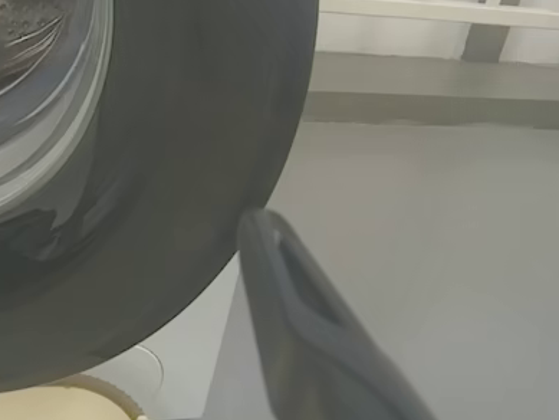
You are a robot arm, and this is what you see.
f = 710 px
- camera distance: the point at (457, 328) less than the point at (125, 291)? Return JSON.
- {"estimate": false}
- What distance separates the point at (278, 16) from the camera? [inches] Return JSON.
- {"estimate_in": 11.0}
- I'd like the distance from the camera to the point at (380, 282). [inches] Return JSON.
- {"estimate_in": 38.9}
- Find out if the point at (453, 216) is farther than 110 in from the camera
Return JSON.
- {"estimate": false}
